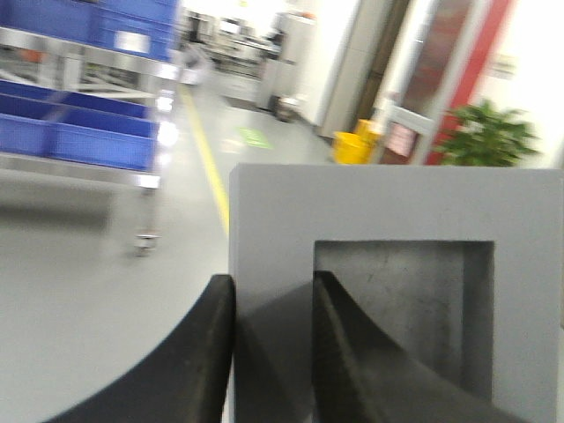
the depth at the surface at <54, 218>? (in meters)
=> 2.215 m.
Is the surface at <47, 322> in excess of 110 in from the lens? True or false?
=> False.
